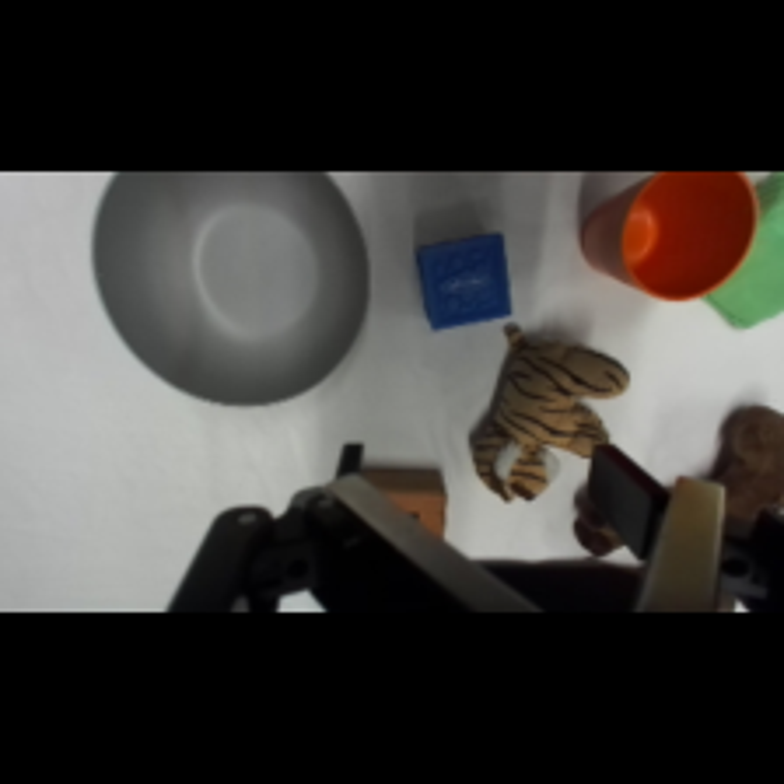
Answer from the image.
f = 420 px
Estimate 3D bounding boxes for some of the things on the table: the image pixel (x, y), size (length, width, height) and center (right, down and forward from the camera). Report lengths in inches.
1. orange cup: [673, 236]; [3.1, 3.0, 3.1]; [7.0, -4.1, 11.6] in
2. striped tiger plush toy: [540, 407]; [5.1, 3.5, 3.0]; [4.7, 1.0, 13.2] in
3. gray bowl: [236, 288]; [6.8, 6.3, 2.2]; [-4.1, -3.0, 12.3] in

